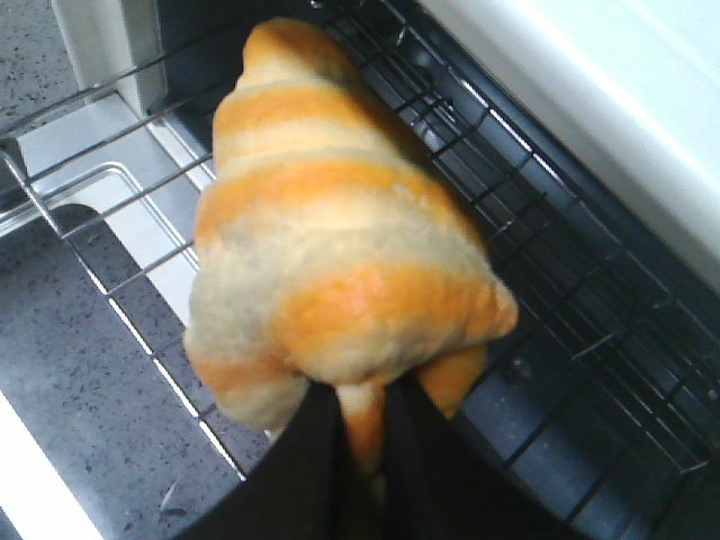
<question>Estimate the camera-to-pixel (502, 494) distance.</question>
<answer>The camera is 2.7 in from pixel (502, 494).</answer>
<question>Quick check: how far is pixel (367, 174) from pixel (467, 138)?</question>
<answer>6.4 in</answer>
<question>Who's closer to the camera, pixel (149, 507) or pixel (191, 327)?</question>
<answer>pixel (191, 327)</answer>
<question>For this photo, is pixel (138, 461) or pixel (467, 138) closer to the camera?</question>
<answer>Pretty sure it's pixel (138, 461).</answer>
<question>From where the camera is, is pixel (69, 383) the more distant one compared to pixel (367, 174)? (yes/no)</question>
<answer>Yes</answer>
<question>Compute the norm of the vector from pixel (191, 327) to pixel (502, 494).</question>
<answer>It comes to 3.0 in.</answer>
